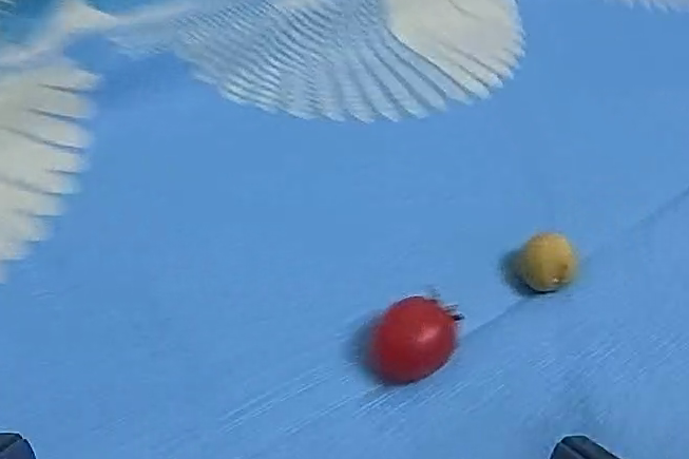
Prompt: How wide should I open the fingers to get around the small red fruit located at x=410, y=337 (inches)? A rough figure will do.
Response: I'd estimate 1 inch.

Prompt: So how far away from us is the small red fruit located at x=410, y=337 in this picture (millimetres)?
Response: 287 millimetres, roughly.

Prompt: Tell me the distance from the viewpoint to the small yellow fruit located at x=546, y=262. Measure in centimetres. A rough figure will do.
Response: Maybe 33 centimetres.

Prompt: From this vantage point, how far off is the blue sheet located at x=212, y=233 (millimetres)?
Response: The camera is 333 millimetres from the blue sheet located at x=212, y=233.

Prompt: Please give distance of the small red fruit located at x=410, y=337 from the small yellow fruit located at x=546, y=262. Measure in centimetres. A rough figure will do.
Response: approx 8 centimetres

